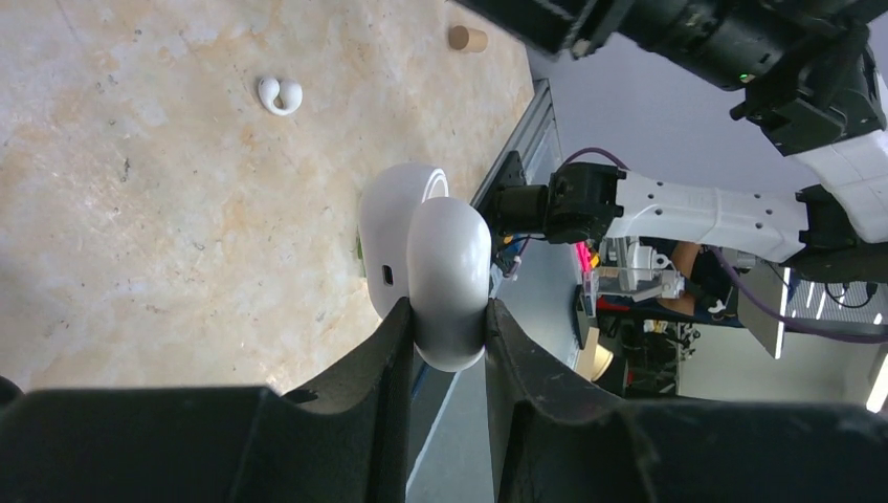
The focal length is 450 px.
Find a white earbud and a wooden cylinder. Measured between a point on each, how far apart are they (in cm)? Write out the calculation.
White earbud: pixel (285, 89), depth ≈ 28.3 cm
Wooden cylinder: pixel (467, 39), depth ≈ 47.3 cm
Offset in the image plane ≈ 17.1 cm
Depth offset = 47.3 - 28.3 = 19.0 cm
Distance = sqrt(offset in the image plane^2 + depth offset^2) = sqrt(17.1^2 + 19.0^2) = 25.6 cm
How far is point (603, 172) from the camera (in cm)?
50.3
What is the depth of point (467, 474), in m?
0.540
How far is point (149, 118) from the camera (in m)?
0.222
